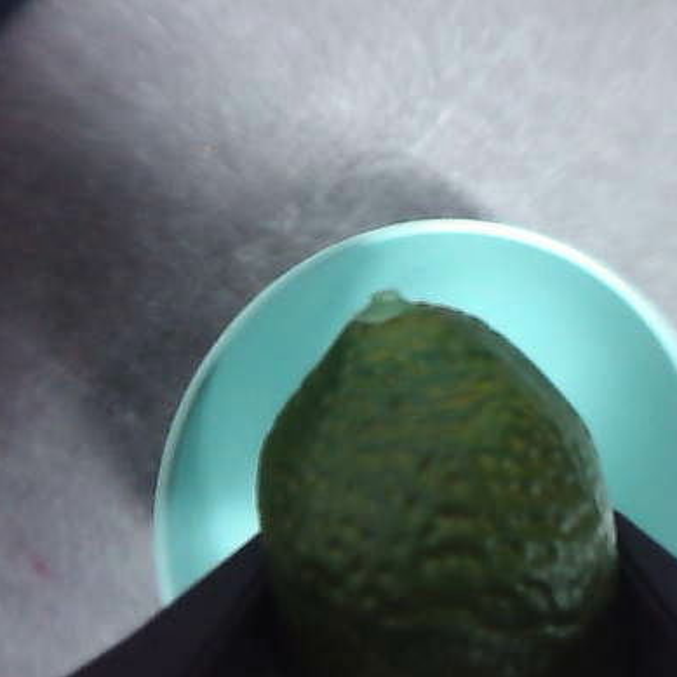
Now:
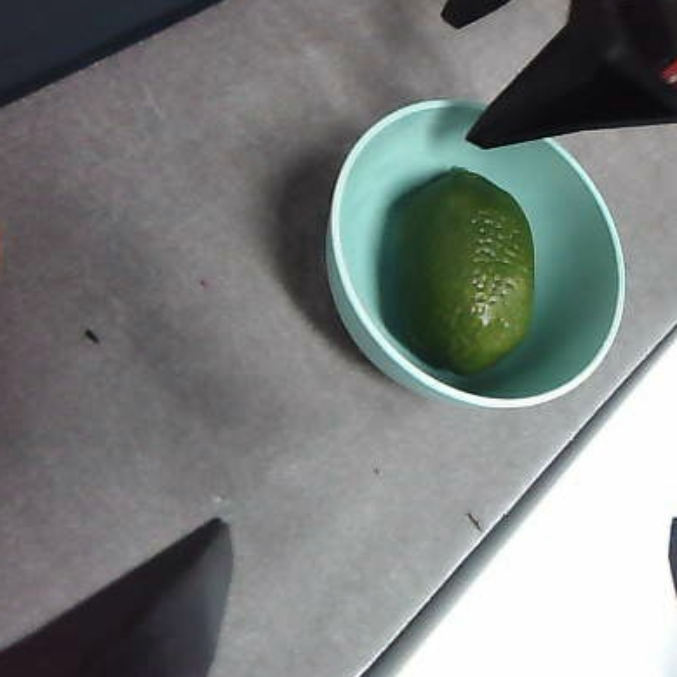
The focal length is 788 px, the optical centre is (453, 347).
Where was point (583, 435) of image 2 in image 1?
hidden
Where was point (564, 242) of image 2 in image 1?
[610, 377]
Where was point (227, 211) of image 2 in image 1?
[60, 428]
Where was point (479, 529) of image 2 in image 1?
out of view
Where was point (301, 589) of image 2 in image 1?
out of view
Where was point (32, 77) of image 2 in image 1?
out of view
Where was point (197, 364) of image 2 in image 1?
out of view
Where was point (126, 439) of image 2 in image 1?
out of view
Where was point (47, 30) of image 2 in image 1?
out of view
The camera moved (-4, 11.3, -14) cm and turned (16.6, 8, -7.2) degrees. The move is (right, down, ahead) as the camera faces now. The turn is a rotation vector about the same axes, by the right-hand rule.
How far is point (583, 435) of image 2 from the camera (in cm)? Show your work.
In image 1: hidden, so can't triangulate
Depth ~ 35.5 cm
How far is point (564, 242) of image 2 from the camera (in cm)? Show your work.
In image 1: (610, 377)
Lens distortion: small
Without the rotation = (610, 377) rotated by (-16.6, -8, 7.2) degrees = (483, 626)
Disparity in y = 626 - 242 = 384 px
Pixels from centre = 626 - 347 = 279 px
Depth = (focal length * move down - pixels from centre * move ahead) / disparity = (788 * 11.3 - 279 * (-14)) / 384 = (8904.4 - (-3906)) / 384 = 12810.4 / 384 = 33.4 cm
